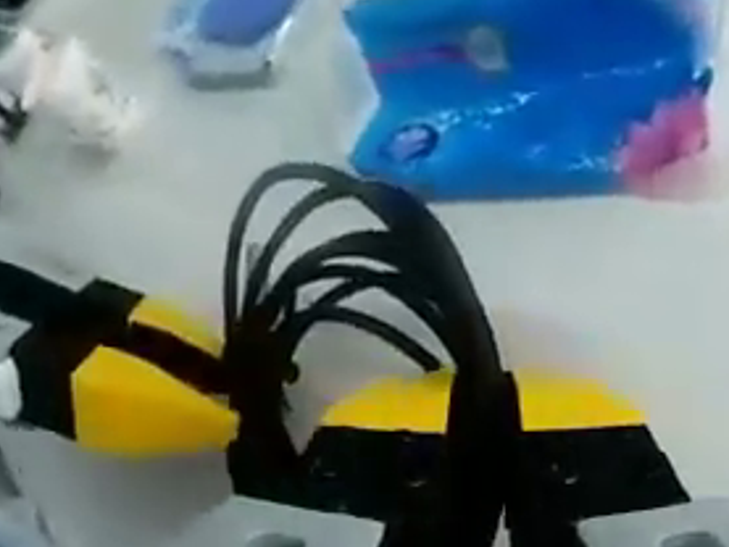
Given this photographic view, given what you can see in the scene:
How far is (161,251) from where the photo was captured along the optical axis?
292 mm

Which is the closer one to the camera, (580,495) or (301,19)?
(580,495)

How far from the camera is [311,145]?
243 millimetres

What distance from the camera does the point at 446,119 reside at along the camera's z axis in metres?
0.188

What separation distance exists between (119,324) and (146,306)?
0.016 metres

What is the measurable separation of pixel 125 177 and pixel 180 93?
0.234ft

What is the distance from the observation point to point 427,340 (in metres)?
0.173

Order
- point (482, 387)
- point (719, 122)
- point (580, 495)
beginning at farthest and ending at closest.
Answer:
1. point (719, 122)
2. point (482, 387)
3. point (580, 495)

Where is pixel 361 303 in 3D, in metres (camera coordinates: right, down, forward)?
(-0.001, 0.010, 0.191)

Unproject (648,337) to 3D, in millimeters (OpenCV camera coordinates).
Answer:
(70, 20, 128)

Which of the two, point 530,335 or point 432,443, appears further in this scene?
point 530,335

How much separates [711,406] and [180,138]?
31.7 centimetres

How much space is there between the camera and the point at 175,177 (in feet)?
1.033

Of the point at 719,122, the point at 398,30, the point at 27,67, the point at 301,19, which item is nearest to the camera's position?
the point at 719,122

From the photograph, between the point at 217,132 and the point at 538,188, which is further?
the point at 217,132

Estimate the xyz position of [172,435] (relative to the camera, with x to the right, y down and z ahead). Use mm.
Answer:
(-55, 48, 147)

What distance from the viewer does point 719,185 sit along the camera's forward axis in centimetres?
12.6

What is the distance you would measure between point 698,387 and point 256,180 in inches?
8.05

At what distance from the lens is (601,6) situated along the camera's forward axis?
143mm

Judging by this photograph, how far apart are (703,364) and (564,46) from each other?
10.8 cm

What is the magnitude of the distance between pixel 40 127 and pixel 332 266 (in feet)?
2.150

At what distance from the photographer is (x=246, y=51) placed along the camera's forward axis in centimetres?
30.5

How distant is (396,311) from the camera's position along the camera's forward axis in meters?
0.183
